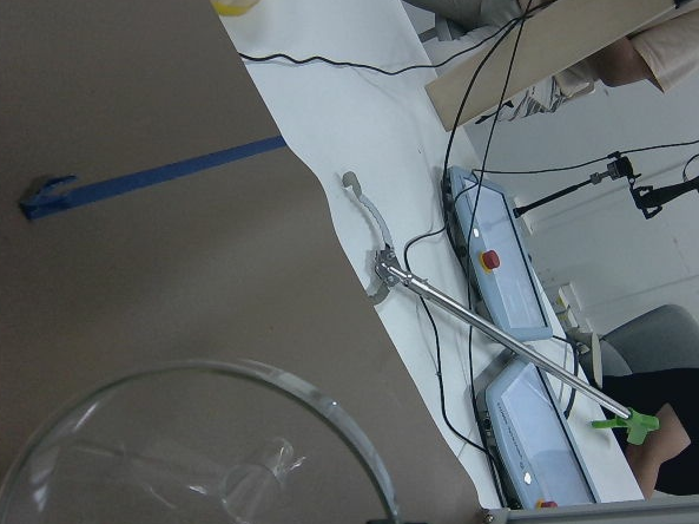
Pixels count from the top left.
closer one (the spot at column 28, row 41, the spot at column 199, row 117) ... spot at column 28, row 41
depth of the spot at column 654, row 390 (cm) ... 154.2
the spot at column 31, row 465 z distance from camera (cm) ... 22.9
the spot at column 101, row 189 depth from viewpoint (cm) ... 31.8
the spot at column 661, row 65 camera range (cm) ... 120.1
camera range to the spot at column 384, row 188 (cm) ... 78.5
